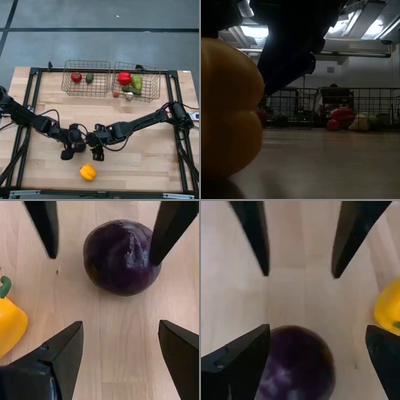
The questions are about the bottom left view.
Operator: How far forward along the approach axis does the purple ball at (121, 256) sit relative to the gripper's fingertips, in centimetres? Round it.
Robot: 4 cm
